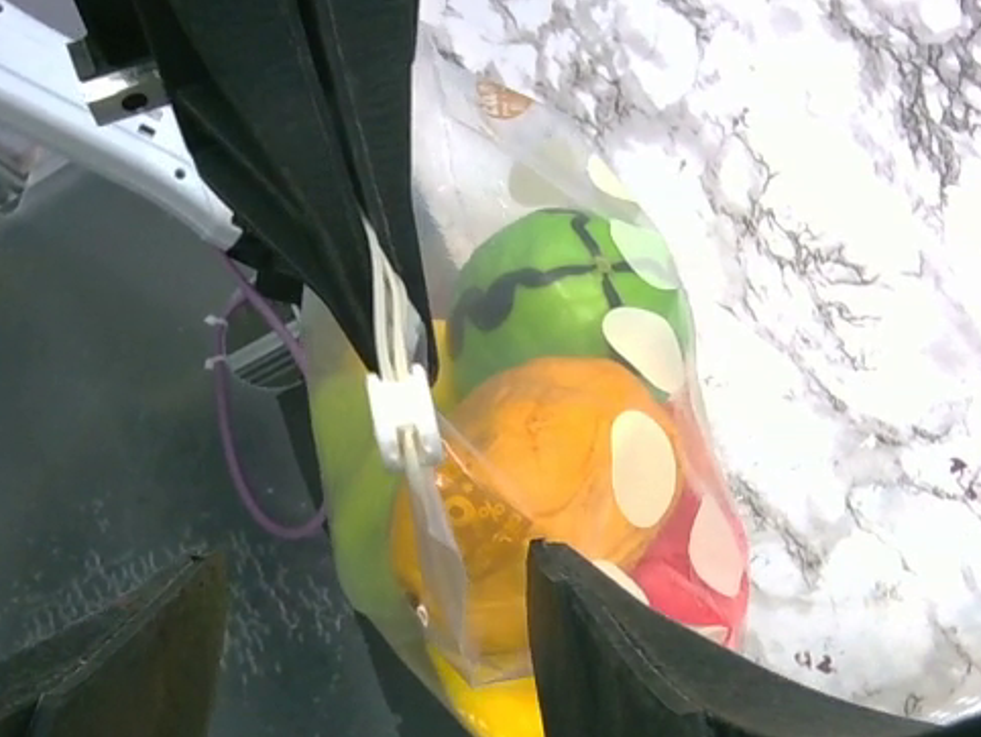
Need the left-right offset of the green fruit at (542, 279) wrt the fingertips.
The sideways correction needed to align the end effector with the green fruit at (542, 279) is 4.2 cm to the right.
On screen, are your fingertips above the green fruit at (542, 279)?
No.
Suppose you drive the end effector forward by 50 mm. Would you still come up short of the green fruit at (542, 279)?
Yes
